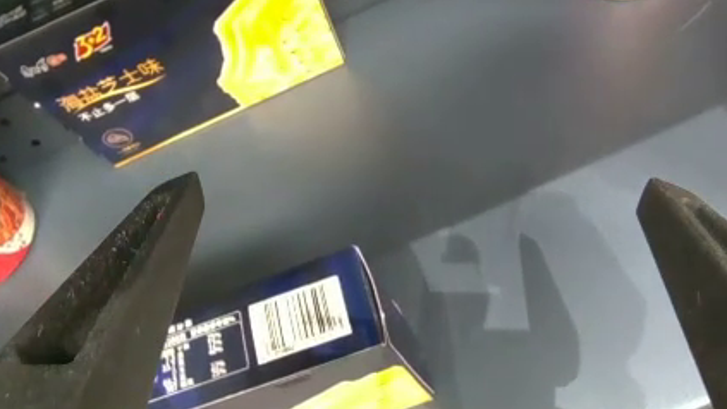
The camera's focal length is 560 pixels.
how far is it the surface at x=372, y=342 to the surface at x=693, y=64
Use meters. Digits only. 0.249
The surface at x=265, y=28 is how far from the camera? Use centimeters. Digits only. 30.9
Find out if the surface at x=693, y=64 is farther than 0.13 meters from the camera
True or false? true
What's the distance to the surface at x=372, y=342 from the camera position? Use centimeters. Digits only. 16.1
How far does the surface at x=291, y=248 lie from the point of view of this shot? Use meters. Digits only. 0.300
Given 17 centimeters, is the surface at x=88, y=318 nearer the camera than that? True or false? true
